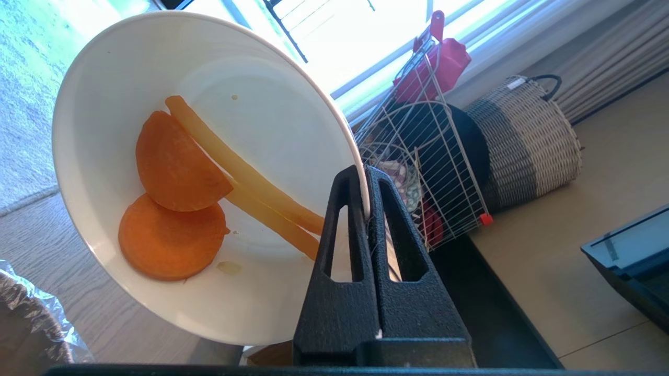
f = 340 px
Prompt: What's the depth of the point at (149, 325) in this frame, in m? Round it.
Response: 0.73 meters.

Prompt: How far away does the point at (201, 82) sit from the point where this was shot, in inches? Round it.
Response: 6 inches.

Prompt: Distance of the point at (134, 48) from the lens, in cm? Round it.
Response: 13 centimeters.

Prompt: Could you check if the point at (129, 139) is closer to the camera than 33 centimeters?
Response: Yes.

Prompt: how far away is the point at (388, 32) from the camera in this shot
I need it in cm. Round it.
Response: 164 centimeters.

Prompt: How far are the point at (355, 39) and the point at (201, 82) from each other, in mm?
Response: 1678 millimeters.

